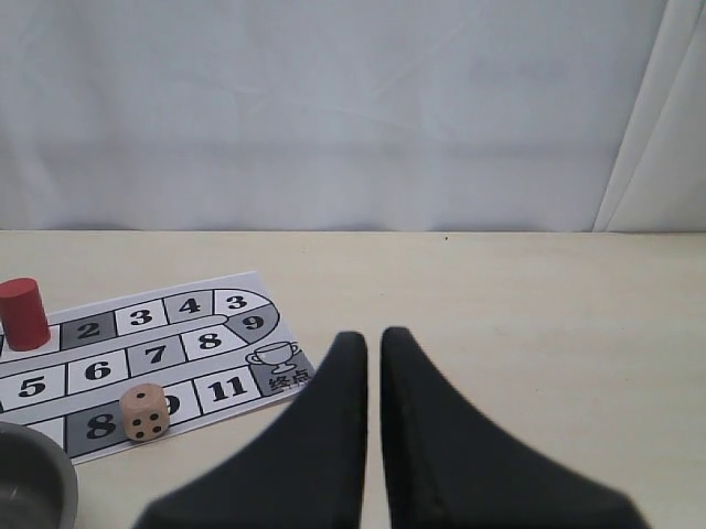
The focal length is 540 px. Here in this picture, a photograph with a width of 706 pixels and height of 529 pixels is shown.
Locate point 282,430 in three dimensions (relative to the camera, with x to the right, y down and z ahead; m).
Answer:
(-0.010, 0.026, 0.076)

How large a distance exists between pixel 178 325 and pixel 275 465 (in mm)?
485

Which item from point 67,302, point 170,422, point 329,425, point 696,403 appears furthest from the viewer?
point 67,302

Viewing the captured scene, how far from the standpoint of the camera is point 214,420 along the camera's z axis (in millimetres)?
409

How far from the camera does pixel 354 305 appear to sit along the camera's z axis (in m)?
0.556

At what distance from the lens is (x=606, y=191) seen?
708mm

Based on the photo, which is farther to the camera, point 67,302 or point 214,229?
point 214,229

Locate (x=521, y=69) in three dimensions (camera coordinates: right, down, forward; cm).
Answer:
(19.8, -20.3, 64.1)

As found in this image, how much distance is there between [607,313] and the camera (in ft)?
1.803

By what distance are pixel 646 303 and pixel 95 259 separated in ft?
2.004

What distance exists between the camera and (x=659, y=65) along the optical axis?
63.5cm

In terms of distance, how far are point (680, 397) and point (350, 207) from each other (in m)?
0.420

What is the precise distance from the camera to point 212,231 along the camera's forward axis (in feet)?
2.351

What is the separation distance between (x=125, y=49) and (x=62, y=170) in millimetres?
177

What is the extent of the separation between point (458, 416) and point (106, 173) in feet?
2.293

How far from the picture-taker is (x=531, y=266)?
0.641 metres

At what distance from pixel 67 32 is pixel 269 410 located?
19.16 inches

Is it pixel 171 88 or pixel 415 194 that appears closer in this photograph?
pixel 171 88

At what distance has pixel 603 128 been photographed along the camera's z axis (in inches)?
26.48

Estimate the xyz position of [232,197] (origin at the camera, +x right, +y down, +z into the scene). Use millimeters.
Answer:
(-156, -59, 707)

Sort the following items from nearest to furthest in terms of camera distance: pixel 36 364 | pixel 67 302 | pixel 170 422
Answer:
pixel 170 422
pixel 36 364
pixel 67 302

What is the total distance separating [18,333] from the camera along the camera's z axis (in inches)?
18.63

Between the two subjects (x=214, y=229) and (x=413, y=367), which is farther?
(x=214, y=229)
